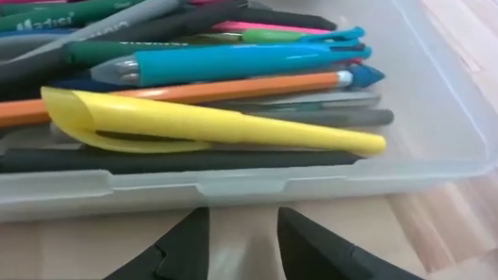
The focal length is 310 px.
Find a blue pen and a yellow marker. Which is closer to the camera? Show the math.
Blue pen: at (229, 61), depth ≈ 12.4 cm
Yellow marker: at (85, 112), depth ≈ 9.7 cm
Depths: 9.7 < 12.4
Closer to the camera: yellow marker
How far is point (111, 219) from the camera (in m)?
0.124
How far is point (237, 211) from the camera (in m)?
0.131
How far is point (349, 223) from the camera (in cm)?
13.5
